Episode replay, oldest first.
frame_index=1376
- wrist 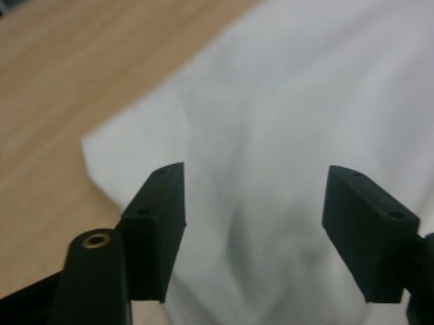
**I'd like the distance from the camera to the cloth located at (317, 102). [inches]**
About 6.8 inches.

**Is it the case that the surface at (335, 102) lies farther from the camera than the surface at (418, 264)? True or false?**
True.

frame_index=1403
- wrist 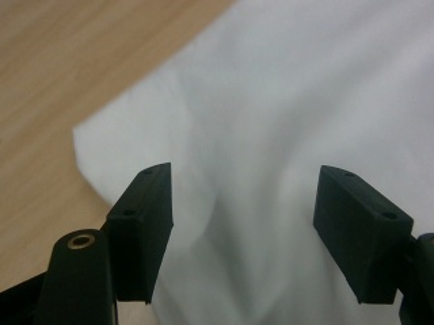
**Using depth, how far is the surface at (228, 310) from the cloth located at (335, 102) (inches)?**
About 4.2 inches.

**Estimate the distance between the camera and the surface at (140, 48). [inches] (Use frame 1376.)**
About 9.6 inches.

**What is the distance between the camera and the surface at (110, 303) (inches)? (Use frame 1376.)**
About 2.0 inches.

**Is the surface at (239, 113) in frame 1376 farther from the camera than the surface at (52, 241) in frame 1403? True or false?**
True.

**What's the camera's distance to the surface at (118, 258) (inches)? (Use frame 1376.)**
About 2.4 inches.

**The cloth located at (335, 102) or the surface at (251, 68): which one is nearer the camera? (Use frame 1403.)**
The cloth located at (335, 102).

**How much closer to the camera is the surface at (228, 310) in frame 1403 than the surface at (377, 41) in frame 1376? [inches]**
3.2 inches.

